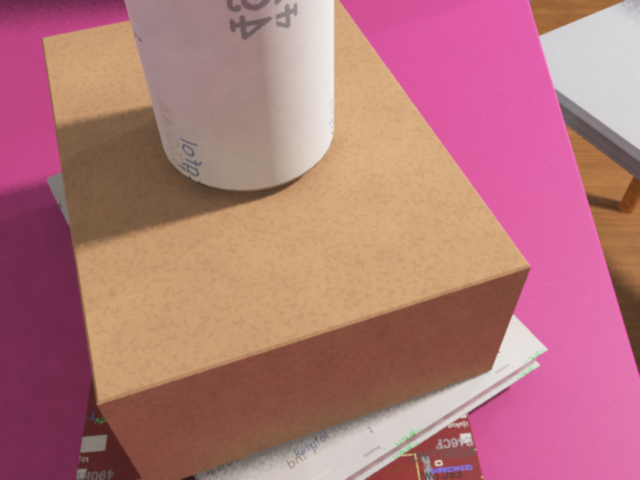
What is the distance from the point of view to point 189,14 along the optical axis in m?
0.180

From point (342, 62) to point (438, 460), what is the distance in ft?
0.568

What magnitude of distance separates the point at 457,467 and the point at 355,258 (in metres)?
0.103

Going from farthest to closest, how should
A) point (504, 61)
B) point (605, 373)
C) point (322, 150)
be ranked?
point (504, 61) → point (605, 373) → point (322, 150)

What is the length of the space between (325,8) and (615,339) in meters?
0.210

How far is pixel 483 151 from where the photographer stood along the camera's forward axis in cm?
39.2

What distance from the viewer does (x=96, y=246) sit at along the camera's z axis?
223mm

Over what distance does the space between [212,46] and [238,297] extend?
77mm

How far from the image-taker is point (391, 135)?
258mm

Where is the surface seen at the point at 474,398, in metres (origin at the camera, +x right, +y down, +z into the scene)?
(0.064, 0.066, 0.272)

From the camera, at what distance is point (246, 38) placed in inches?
7.34

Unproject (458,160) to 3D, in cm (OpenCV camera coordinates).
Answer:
(8.2, -4.7, 38.7)

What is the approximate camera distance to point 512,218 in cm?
35.7

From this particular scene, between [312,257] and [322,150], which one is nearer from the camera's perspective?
[312,257]

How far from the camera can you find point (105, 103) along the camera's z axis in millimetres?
273

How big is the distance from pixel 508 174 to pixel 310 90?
0.201 meters

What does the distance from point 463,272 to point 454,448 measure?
0.294 feet

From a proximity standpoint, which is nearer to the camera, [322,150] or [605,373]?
[322,150]

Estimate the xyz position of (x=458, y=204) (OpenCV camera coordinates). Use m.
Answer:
(0.049, -0.013, 0.233)

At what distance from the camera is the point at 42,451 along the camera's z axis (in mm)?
277

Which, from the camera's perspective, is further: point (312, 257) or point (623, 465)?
point (623, 465)

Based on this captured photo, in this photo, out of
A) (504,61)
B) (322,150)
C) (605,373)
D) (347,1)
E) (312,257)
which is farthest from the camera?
(347,1)

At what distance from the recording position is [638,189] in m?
1.130
